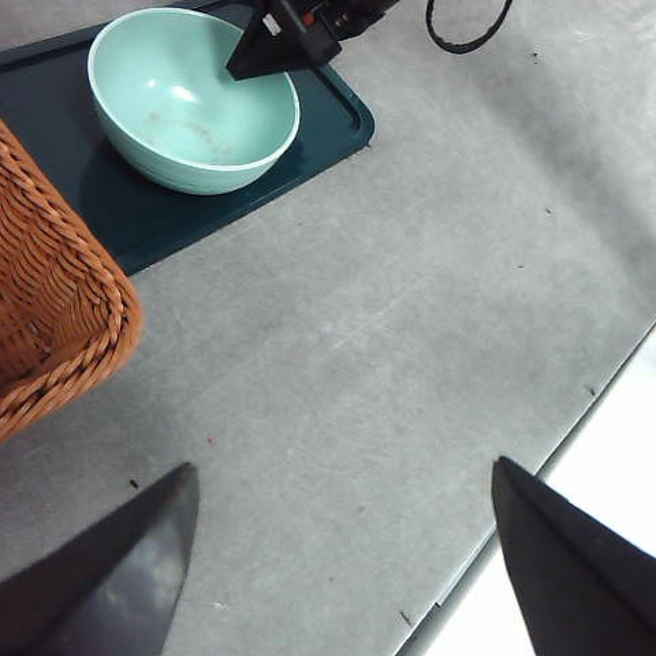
How wide is the bowl, for grasping purposes?
4.7 inches
